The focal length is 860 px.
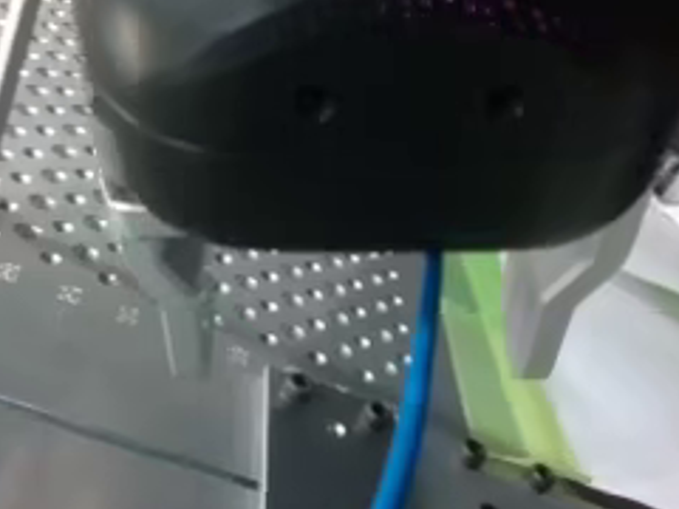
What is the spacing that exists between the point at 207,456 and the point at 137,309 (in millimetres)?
63

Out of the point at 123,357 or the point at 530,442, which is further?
the point at 530,442

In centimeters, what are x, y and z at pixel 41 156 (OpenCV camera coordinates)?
(-11.5, -3.7, 32.9)

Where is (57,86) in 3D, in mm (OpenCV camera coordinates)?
(-124, -74, 380)

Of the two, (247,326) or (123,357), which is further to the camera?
(247,326)

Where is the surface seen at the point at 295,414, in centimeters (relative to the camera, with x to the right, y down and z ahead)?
(-1.4, 5.2, 27.5)

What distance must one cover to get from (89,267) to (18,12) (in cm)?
8.5

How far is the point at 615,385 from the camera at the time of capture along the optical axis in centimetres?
41.2

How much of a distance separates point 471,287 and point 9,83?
239 millimetres

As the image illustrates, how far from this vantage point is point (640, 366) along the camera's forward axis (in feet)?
1.459

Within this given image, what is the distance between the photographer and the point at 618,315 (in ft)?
1.587

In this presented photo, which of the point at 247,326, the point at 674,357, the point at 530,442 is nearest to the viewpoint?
the point at 247,326

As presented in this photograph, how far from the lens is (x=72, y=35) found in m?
0.426

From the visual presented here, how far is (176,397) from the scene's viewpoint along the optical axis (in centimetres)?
26.1

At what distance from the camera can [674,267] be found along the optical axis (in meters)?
0.631

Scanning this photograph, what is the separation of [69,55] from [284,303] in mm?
174

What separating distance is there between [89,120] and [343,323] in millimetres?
141

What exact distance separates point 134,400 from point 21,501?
52mm

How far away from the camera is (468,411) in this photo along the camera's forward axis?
333 mm

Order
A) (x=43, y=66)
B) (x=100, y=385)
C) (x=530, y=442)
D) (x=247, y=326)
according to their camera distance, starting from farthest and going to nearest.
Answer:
(x=43, y=66), (x=530, y=442), (x=247, y=326), (x=100, y=385)

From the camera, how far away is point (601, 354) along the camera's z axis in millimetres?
432

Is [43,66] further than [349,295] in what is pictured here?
Yes

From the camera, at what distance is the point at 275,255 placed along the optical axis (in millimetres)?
355
